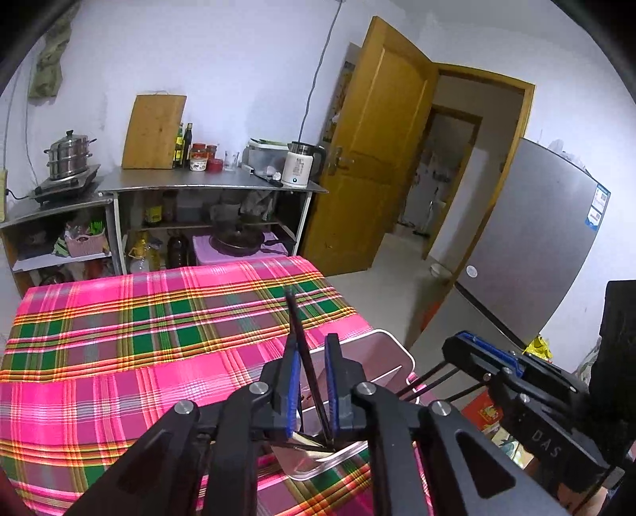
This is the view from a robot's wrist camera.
Given 200mm, is the point at column 229, row 354 nearer the camera than that?
no
Guess how far the point at column 436, row 126 is from the lens. In mm, please.
2683
How do the black chopstick located at column 302, row 341 and the table located at column 119, row 337 compare, which is closer to the camera?
black chopstick
Tell me which of the pink plastic bin located at column 394, row 345 and the point at column 178, row 317 sits nearer to the lens.
pink plastic bin located at column 394, row 345
Which is nearest the camera out of the point at column 367, row 115 and the point at column 430, row 309?
point at column 367, row 115
In this picture, how far from the camera is the point at column 172, row 104? In mm, please.
906
